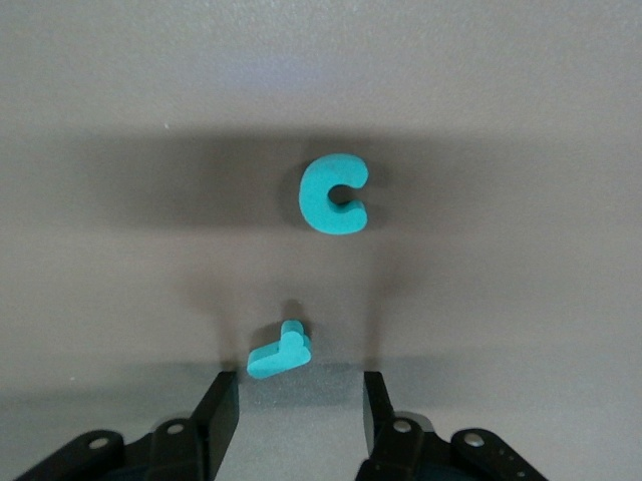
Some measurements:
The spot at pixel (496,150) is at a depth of 4.9 in.
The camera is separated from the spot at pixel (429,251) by 5.4 in.
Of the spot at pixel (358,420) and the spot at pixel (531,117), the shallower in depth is the spot at pixel (531,117).
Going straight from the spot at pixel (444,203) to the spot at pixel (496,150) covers 0.9 in.
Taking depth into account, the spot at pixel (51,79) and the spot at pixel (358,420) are 6.5 in apart.
